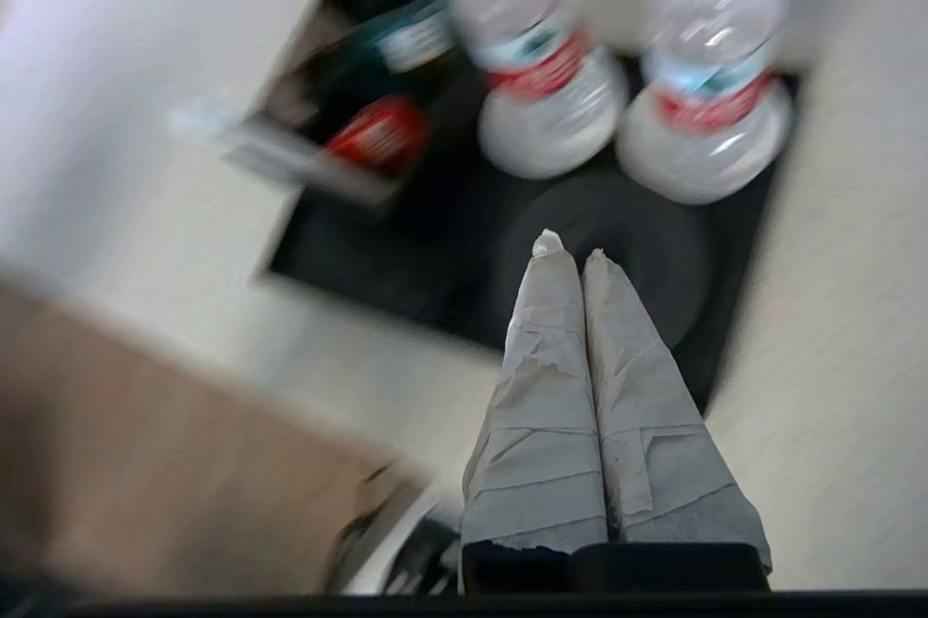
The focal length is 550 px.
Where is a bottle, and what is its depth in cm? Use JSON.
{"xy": [711, 112], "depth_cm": 28.6}
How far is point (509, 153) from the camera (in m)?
0.390
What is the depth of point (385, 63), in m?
0.385
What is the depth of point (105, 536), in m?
1.529
